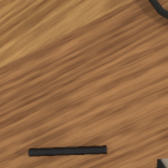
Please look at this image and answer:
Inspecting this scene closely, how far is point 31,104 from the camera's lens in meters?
0.204

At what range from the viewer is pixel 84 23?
212 millimetres

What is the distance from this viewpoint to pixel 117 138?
0.189m

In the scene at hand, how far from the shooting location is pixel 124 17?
0.683ft

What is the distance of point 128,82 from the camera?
0.645 feet
